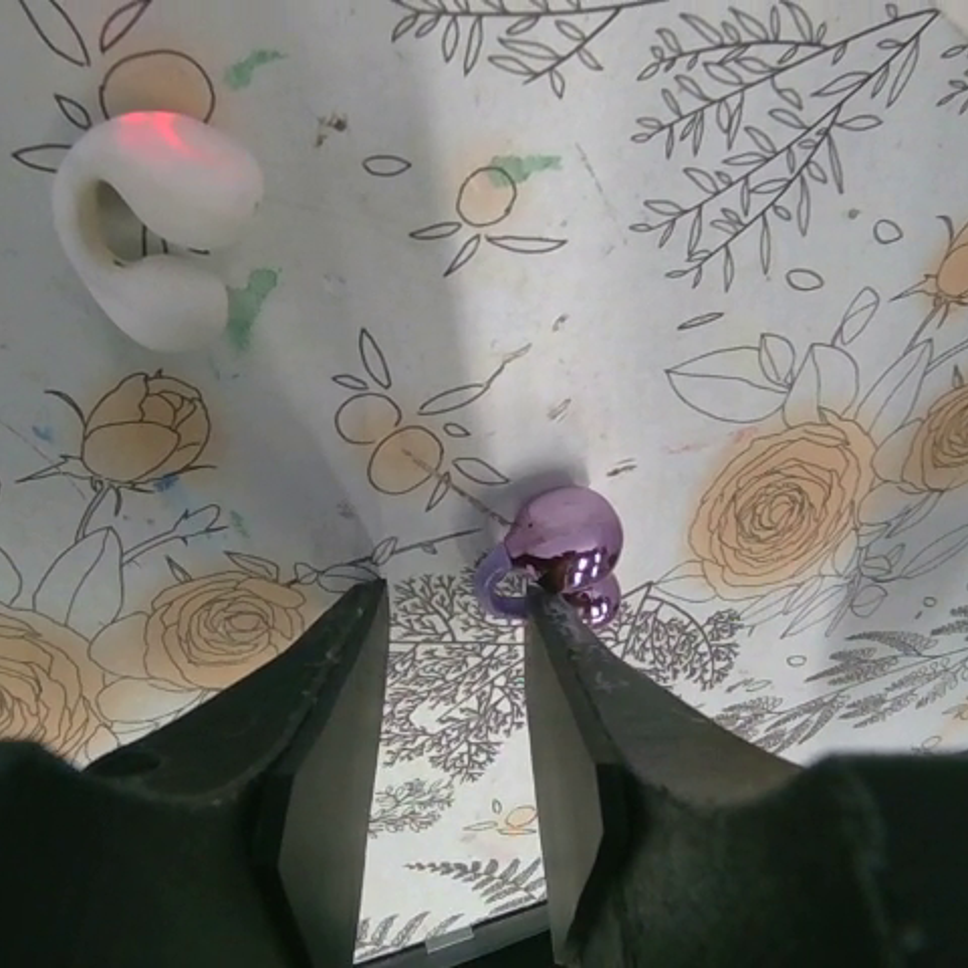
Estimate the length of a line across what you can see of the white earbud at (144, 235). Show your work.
True size ≈ 2.6 cm
Edge pixels: (119, 328), (178, 114)
Size in the image = sqrt((178 - 119)^2 + (328 - 114)^2) = 222 px
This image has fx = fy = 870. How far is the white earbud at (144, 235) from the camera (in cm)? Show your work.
Distance = focal length * true size / size in the image = 870 * 2.6 / 222 = 10.2 cm
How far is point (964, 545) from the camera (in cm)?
19.1
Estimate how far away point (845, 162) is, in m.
0.13
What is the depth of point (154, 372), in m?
0.12
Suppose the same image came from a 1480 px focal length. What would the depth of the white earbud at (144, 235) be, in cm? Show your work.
Distance = focal length * true size / size in the image = 1480 * 2.6 / 222 = 17.3 cm
